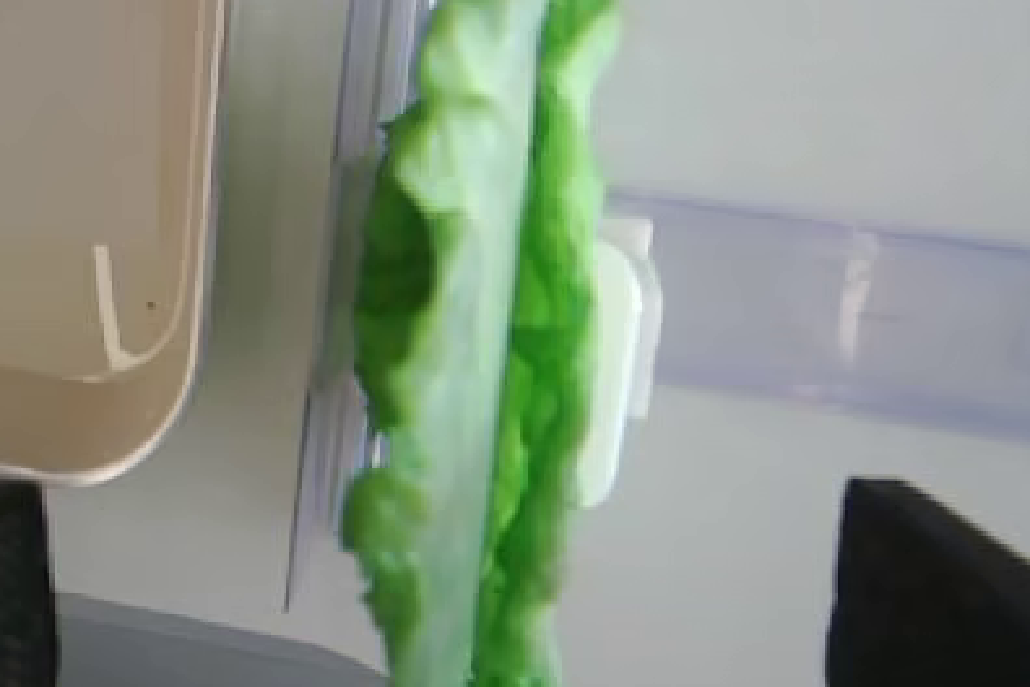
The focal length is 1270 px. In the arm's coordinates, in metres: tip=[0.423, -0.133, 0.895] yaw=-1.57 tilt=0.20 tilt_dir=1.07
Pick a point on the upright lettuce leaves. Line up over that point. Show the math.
Upright lettuce leaves: pixel (474, 394)
Spot straight below the gripper: (439, 564)
Error right in the image ~ 0.004 m
Error up in the image ~ 0.019 m
Image right, in the arm's axes = (cos(yaw), sin(yaw)) = (cos(-1.57), sin(-1.57)) = (0.001, -1.000)
Image up, in the arm's axes = (-sin(yaw), cos(yaw)) = (1.000, 0.001)
Move = error right * image right + error up * image up = 0.004 * (0.001, -1.000) + 0.019 * (1.000, 0.001) = (0.019, -0.004) m
Target = tip + move = (0.423, -0.133) + (0.019, -0.004) = (0.442, -0.137) m
Distance to move = sqrt(0.019**2 + (-0.004)**2) = 0.019 m
Lined up before the move (within 0.02 m)? 0.019 < 0.02, so yes
